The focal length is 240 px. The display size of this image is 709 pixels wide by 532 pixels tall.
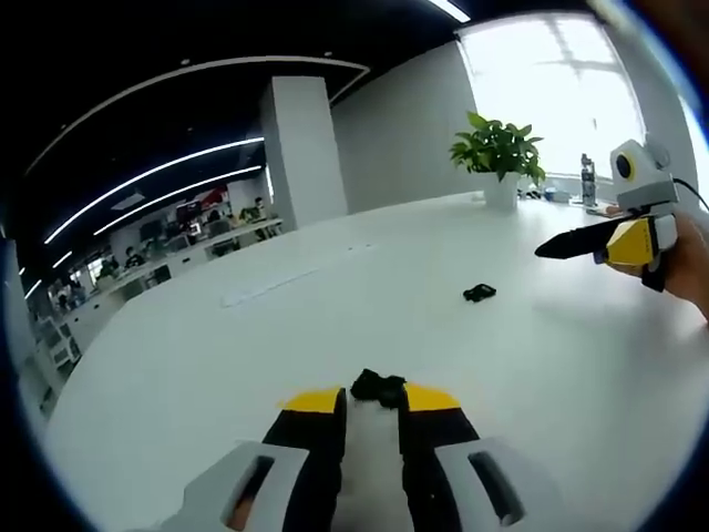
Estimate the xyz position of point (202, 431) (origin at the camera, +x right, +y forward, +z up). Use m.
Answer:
(-0.103, 0.097, -0.097)

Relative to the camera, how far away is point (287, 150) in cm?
213.2

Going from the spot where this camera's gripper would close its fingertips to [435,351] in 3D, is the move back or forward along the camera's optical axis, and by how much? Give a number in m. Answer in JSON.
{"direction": "forward", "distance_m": 0.022}

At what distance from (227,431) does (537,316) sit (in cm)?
23.6

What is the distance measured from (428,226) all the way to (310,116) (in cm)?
246.5

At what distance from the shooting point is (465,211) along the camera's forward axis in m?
0.665

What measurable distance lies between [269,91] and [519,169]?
2670mm

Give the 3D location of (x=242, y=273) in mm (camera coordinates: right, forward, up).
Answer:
(-249, 431, 10)

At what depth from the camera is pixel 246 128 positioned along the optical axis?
120.53 inches

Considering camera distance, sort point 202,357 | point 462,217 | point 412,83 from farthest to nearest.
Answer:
1. point 412,83
2. point 462,217
3. point 202,357

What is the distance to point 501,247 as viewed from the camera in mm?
314

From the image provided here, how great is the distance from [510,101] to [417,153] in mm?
1195

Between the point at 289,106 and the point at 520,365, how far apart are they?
2832mm

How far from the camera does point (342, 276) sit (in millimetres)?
311

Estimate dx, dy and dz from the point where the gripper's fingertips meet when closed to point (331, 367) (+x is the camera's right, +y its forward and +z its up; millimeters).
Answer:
(-20, 27, -10)

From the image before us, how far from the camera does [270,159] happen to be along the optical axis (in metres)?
2.390

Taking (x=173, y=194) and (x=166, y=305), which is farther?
(x=173, y=194)

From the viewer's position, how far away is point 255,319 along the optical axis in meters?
0.234

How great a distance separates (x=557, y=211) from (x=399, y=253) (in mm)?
637

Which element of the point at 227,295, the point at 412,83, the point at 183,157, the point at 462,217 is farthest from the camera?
the point at 183,157

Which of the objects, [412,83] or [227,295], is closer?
[227,295]

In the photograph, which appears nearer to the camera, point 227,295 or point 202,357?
point 202,357

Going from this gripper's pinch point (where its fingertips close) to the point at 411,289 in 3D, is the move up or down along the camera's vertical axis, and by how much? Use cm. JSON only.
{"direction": "up", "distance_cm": 3.8}

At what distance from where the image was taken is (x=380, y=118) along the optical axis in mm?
2378

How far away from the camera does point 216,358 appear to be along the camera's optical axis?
17.3 centimetres

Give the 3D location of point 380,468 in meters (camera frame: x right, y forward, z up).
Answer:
(0.007, 0.079, -0.084)

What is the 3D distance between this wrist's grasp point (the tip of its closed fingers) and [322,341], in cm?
6.4
